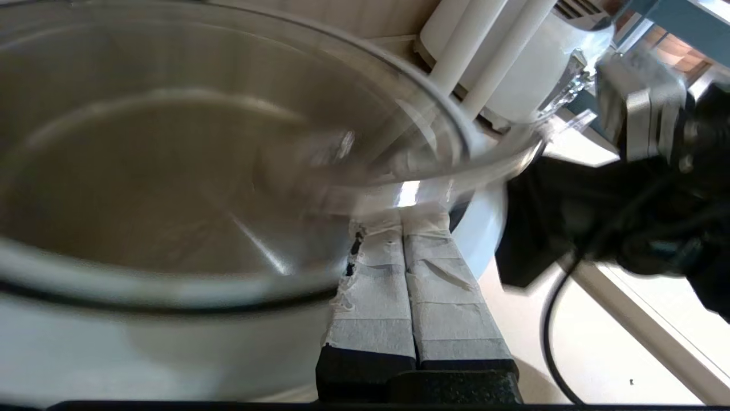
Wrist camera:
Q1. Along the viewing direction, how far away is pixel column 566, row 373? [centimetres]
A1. 38

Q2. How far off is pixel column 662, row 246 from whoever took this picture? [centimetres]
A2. 21

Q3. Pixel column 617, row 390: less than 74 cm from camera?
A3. yep

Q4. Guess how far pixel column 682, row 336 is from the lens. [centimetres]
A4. 42

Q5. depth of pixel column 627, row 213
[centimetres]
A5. 21

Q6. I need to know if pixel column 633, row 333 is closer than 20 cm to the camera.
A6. nope

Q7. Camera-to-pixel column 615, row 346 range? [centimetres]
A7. 42

